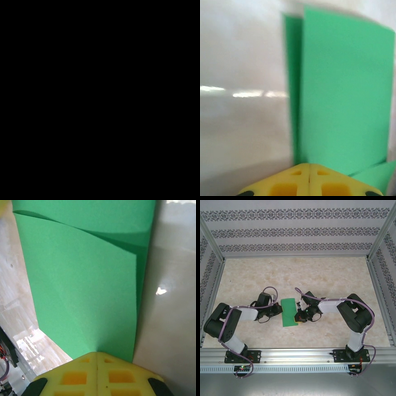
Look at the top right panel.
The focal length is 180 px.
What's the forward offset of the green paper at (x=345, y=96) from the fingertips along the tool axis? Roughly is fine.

1in

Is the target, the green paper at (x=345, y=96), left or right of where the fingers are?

right

